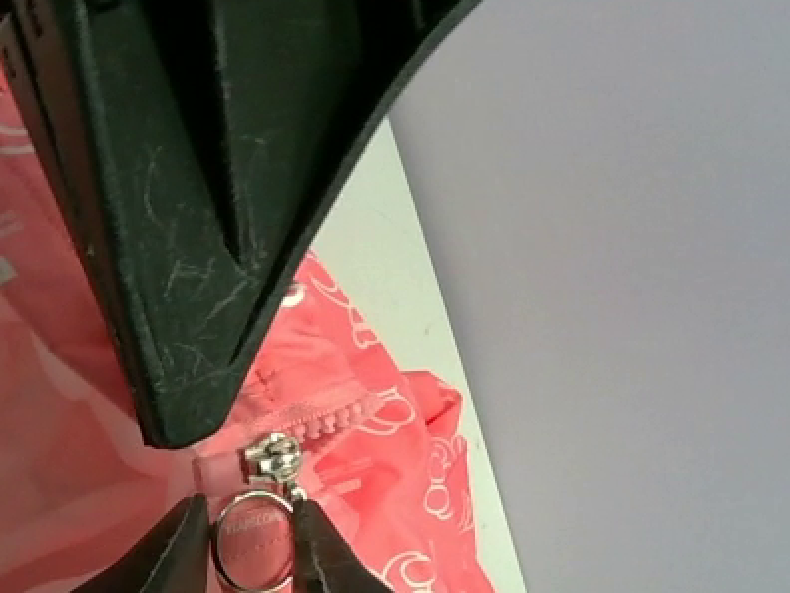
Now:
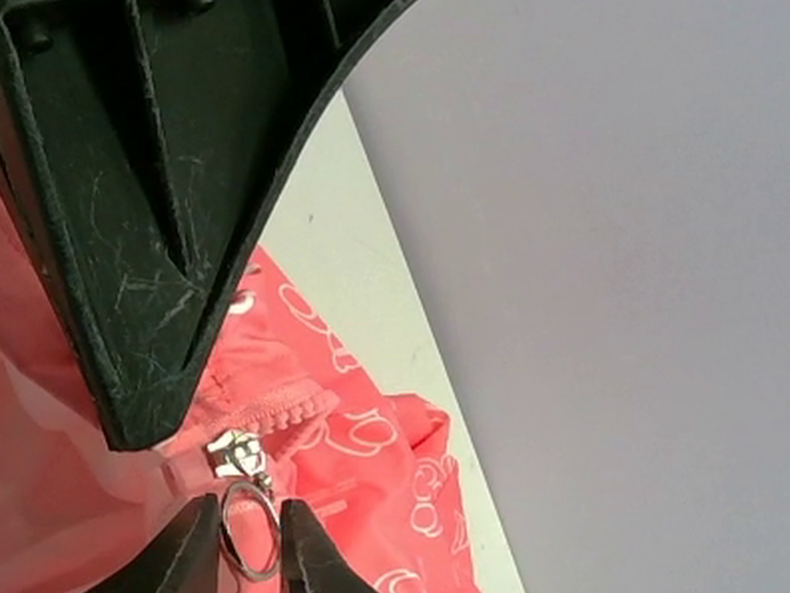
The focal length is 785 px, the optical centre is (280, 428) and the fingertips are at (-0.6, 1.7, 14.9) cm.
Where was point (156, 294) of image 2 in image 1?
[208, 283]
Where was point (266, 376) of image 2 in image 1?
[312, 375]
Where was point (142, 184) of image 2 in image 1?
[201, 163]
